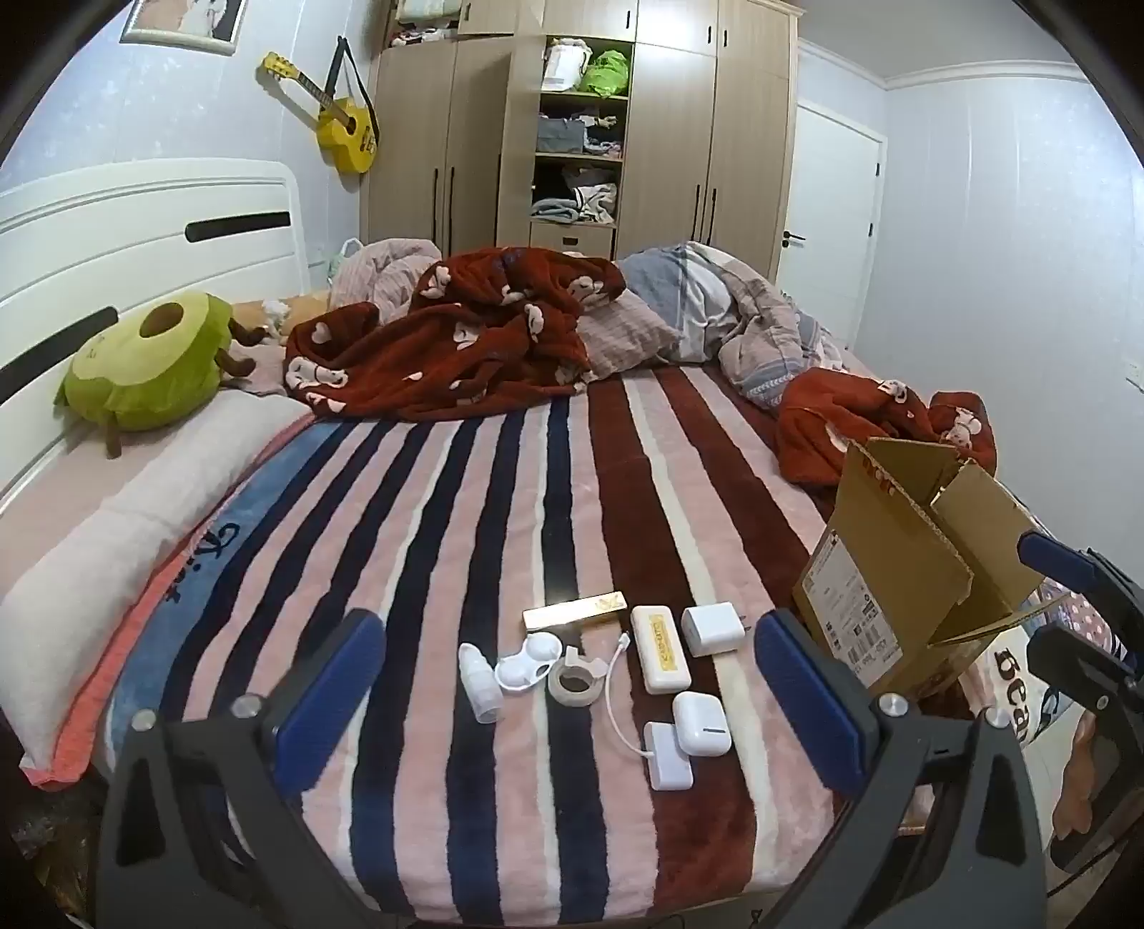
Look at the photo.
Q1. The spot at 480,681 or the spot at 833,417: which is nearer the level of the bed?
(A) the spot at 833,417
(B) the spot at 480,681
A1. B

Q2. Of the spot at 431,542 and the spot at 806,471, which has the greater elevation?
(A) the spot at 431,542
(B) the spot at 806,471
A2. B

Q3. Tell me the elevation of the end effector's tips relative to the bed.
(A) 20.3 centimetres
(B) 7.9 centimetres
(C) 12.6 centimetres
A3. A

